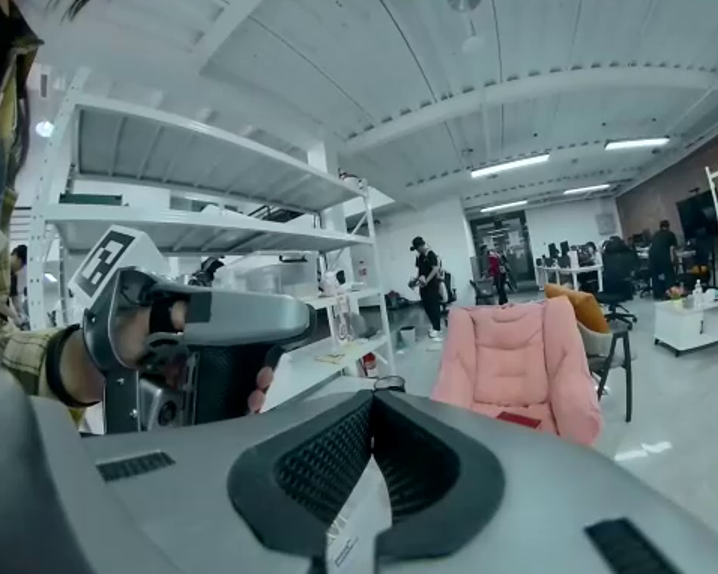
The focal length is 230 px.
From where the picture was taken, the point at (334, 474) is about 8.1 cm away.
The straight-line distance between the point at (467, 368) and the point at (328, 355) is 89.3 cm.
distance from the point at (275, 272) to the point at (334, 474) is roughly 116.2 cm
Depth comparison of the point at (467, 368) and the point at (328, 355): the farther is the point at (328, 355).
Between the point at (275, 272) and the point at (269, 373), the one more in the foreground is the point at (269, 373).
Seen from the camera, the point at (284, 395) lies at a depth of 108.7 cm.
